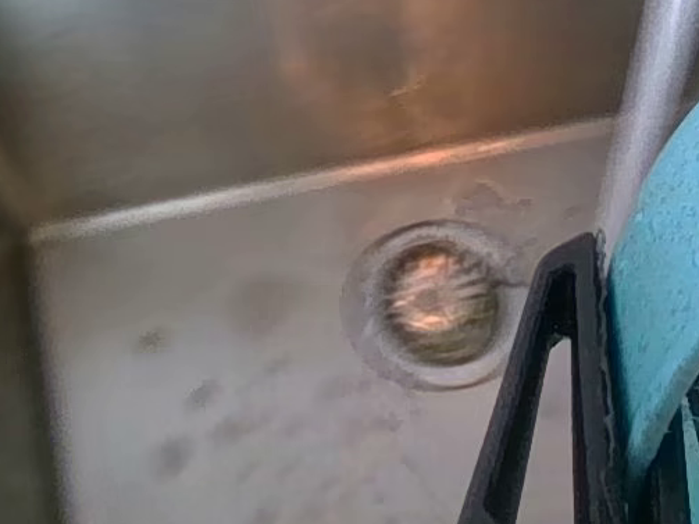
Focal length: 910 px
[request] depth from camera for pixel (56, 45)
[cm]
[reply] 48.5 cm
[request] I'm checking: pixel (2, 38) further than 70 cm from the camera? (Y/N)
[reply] N
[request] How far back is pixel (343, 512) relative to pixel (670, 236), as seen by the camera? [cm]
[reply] 45.7 cm
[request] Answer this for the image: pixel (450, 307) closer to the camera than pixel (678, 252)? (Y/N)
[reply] N
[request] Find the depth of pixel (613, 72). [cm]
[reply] 61.5 cm
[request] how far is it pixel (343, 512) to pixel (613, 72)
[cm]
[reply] 34.4 cm
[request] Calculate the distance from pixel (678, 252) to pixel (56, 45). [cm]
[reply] 44.3 cm
